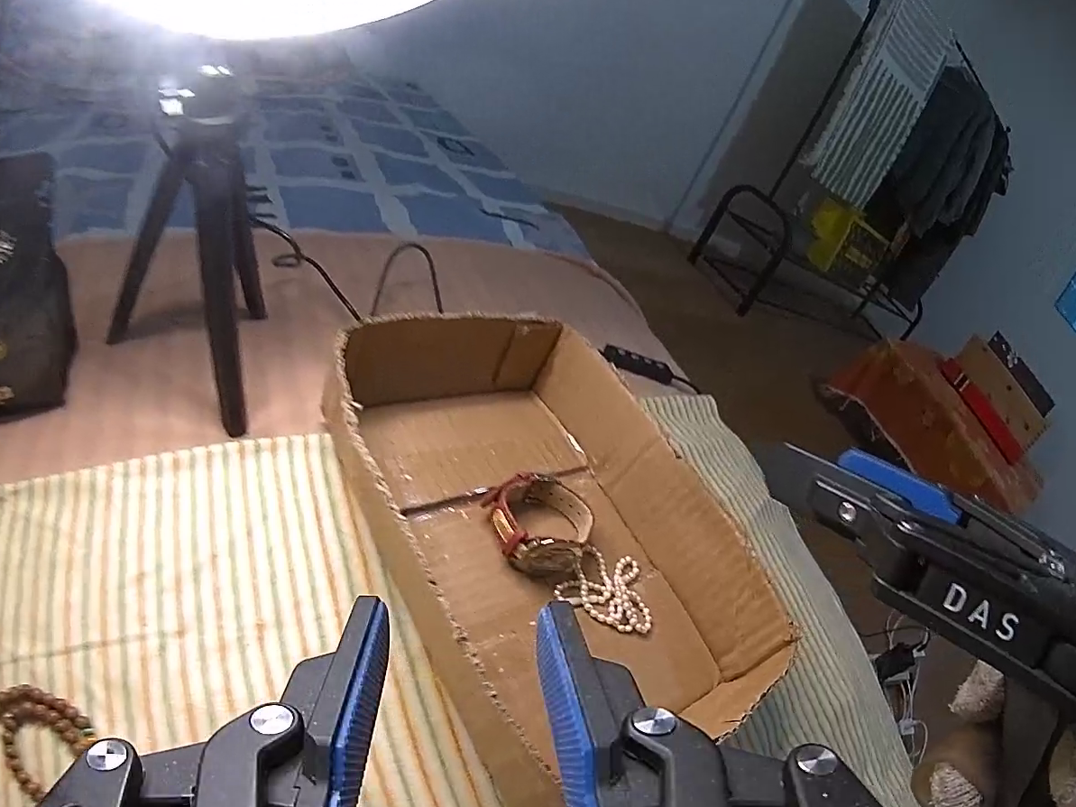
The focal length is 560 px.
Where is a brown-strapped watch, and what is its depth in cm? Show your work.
Location: (529, 553)
Edge pixels: (522, 473), (565, 575)
Apparent size = sqrt((565 - 522)**2 + (575 - 473)**2) = 111 px
Physical size ~ 6.1 cm
Depth = focal length * physical size / apparent size = 560 * 6.1 / 111 = 30.8 cm
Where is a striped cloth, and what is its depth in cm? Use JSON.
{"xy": [159, 590], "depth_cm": 22.6}
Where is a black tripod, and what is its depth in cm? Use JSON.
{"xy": [204, 154], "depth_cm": 22.3}
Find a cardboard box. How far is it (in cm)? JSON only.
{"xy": [435, 407], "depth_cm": 35.1}
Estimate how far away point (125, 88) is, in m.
0.659
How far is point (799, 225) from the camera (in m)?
1.556
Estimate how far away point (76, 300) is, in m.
0.330
